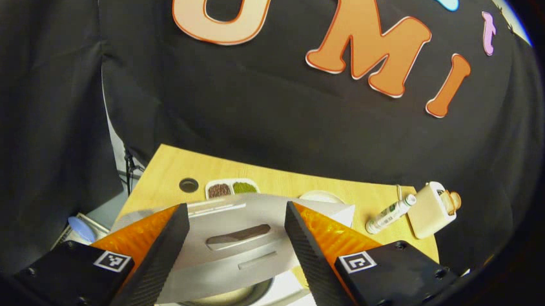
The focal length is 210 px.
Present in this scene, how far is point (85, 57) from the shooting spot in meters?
0.380

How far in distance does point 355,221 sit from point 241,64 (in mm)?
625

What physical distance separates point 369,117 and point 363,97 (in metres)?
0.084

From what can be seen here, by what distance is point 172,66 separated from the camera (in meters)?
0.490

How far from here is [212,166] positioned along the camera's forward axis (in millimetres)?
595

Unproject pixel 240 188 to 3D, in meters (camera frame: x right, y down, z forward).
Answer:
(-0.084, 0.112, 0.550)

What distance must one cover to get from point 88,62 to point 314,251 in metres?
0.776

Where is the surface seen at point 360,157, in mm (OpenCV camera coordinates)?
(331, 27, 729)

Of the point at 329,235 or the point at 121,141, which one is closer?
the point at 329,235

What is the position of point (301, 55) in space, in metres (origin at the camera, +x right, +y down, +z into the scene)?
(0.080, -0.268, 0.458)

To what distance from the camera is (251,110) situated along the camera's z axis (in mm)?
588

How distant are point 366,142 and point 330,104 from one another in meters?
0.229

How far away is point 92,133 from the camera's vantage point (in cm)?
58.1

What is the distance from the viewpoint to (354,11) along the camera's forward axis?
1.171 feet

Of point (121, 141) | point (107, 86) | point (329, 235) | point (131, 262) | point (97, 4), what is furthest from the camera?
point (121, 141)

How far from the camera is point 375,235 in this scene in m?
0.558

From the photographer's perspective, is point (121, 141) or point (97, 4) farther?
point (121, 141)

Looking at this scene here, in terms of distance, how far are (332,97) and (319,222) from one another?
488 millimetres

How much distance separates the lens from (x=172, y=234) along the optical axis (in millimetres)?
115

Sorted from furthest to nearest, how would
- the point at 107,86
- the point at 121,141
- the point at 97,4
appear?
the point at 121,141 → the point at 107,86 → the point at 97,4

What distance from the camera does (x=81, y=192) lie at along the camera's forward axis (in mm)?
627

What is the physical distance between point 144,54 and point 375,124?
77.4cm

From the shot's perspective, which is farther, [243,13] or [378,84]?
[378,84]
